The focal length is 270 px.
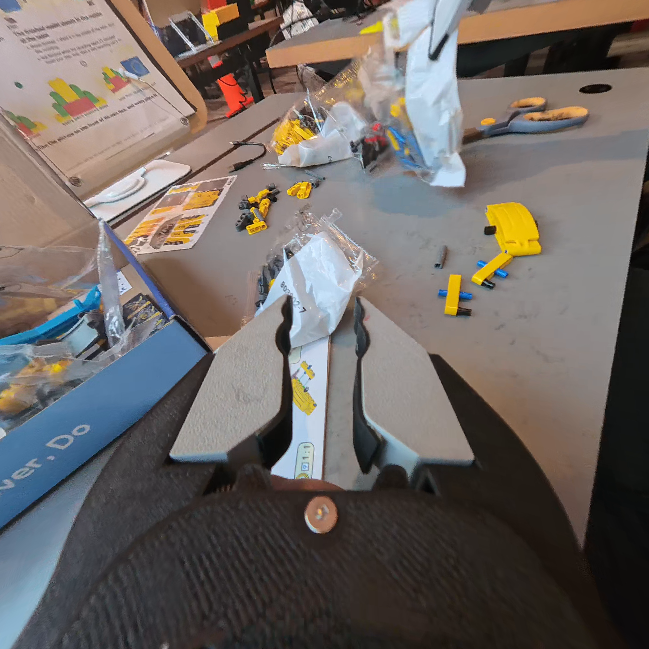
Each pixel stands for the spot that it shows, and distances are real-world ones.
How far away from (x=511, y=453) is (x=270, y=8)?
6417 mm

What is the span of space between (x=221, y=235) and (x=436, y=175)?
25.4cm

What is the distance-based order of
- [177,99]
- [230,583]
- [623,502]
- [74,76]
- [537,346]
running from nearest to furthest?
[230,583], [537,346], [623,502], [74,76], [177,99]

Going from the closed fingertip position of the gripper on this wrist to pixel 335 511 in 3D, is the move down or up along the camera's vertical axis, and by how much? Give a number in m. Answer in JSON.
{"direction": "down", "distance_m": 0.050}

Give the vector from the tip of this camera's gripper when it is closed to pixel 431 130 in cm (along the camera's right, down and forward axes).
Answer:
(9.5, -15.7, 8.9)

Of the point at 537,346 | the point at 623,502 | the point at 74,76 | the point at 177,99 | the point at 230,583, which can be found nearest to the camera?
the point at 230,583

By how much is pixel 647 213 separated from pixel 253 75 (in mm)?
2362

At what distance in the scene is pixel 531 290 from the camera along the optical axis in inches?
8.03

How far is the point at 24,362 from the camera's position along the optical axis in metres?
0.202

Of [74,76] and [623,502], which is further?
[74,76]

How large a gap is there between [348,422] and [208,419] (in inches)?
4.61

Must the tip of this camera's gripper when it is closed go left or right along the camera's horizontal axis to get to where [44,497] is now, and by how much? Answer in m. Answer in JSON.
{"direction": "left", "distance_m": 0.186}

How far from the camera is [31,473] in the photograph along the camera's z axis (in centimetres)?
16.4

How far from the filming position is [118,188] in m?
0.498

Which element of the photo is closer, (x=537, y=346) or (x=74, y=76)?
(x=537, y=346)

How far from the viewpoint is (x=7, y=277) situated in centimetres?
18.0

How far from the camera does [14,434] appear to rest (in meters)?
0.148

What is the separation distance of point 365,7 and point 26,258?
3.438 ft

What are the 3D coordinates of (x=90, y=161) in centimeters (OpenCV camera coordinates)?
(-31.1, -21.7, 36.2)

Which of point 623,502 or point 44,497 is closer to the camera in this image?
point 44,497

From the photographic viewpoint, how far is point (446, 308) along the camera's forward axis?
20.1 cm

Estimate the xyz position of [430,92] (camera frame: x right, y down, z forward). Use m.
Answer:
(0.088, -0.193, 0.226)

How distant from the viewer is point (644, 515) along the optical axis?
0.193 metres

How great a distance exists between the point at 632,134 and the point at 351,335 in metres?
0.391

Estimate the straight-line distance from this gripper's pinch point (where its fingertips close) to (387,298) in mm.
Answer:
92

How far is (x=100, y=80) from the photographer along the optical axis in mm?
378

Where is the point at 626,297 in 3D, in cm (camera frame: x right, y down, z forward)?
(31.0, -2.8, 28.0)
